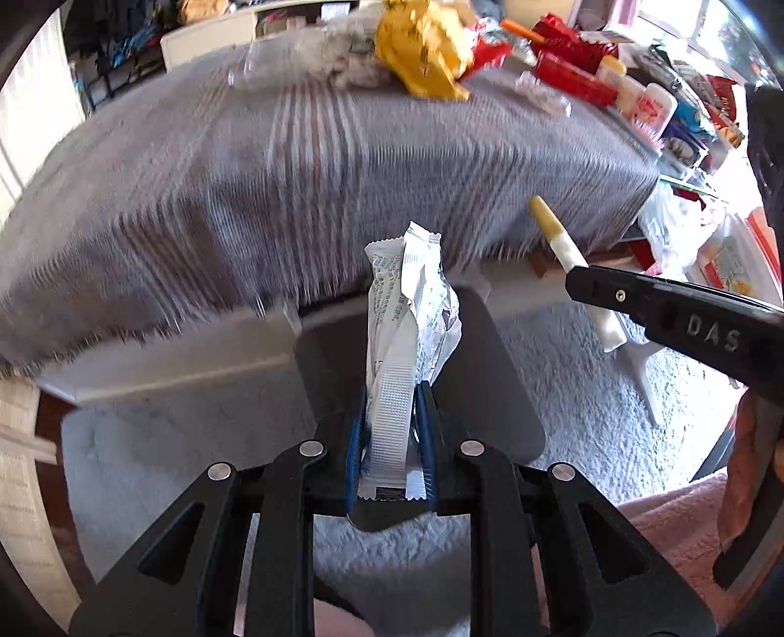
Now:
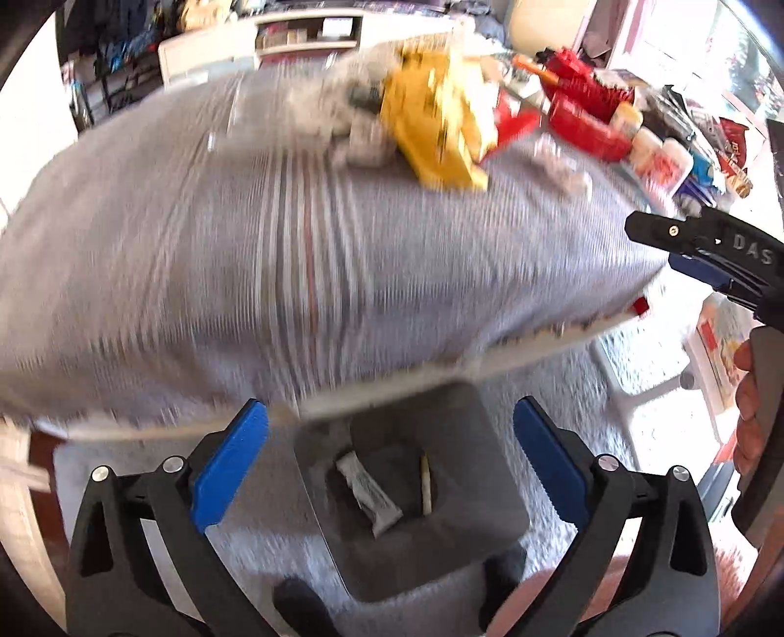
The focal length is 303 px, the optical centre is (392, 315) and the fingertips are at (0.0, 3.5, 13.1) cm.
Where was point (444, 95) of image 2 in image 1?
[424, 25]
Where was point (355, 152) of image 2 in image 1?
[354, 75]
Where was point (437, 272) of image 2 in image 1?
[424, 140]
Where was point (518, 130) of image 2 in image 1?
[493, 56]
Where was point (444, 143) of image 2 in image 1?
[426, 58]
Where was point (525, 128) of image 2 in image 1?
[500, 56]
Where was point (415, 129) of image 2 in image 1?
[402, 52]
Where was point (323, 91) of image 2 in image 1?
[326, 40]
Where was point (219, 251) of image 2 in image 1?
[237, 140]
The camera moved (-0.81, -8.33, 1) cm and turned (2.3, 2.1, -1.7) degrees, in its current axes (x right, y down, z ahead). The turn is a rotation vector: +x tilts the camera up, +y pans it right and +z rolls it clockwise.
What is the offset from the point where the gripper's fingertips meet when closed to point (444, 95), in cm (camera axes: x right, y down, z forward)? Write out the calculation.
Match in image 1: (424, 25)
Lens distortion: too large to triangulate
Depth by eye ≈ 15.6 cm
Right of the camera ≈ 3.4 cm
Down from the camera ≈ -14.3 cm
From the fingertips = (right, down, depth) - fingertips = (3.4, -14.3, 15.6) - (0.0, 3.5, 13.1) = (3.4, -17.8, 2.5) cm
Between the fingers? no
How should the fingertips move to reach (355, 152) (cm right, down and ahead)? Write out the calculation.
Match in image 1: (354, 75)
Lens distortion: too large to triangulate
Depth by eye ≈ 20.1 cm
Right of the camera ≈ -2.7 cm
Down from the camera ≈ -12.2 cm
From the fingertips = (right, down, depth) - fingertips = (-2.7, -12.2, 20.1) - (0.0, 3.5, 13.1) = (-2.7, -15.7, 7.0) cm
Between the fingers? no
